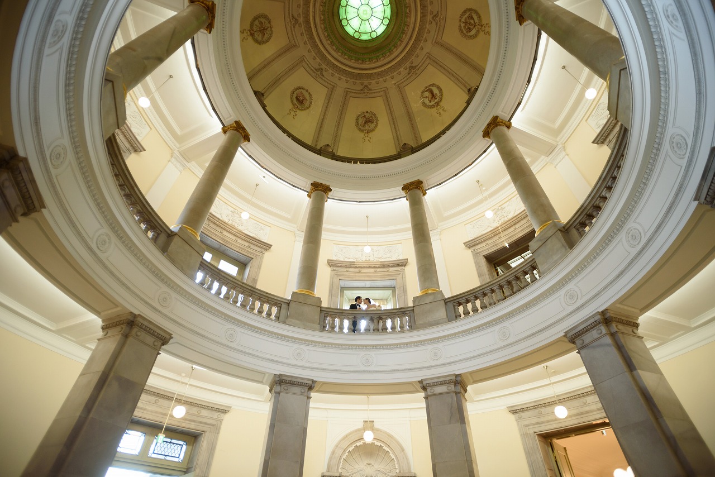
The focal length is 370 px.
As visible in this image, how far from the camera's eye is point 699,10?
3354 mm

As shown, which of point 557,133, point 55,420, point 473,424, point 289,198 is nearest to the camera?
point 55,420

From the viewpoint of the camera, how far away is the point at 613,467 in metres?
13.7

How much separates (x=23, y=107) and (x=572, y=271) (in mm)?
7809

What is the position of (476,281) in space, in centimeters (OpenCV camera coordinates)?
(396, 142, 1234)

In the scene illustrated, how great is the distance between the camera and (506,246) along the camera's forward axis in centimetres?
1223

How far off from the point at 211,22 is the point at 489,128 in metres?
8.30

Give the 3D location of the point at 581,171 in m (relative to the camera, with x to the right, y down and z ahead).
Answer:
(6.52, -1.94, 10.77)

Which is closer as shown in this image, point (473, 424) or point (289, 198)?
point (473, 424)

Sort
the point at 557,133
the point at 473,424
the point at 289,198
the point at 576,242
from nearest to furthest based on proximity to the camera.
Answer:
the point at 576,242
the point at 473,424
the point at 557,133
the point at 289,198

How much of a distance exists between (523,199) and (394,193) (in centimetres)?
580

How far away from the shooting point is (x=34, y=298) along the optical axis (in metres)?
6.56

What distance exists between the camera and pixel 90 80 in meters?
4.51

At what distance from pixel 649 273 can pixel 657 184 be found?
1246mm

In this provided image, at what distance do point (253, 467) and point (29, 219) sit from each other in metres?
8.05

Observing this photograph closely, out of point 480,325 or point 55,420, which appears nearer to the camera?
point 55,420

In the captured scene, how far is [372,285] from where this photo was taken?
549 inches

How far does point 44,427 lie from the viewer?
6863mm

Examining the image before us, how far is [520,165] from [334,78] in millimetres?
10293

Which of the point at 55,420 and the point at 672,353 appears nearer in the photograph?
the point at 55,420

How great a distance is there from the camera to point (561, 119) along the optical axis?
38.4 ft

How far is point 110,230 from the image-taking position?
18.1 ft

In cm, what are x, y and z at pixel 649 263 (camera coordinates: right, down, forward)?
(403, 34, 511)
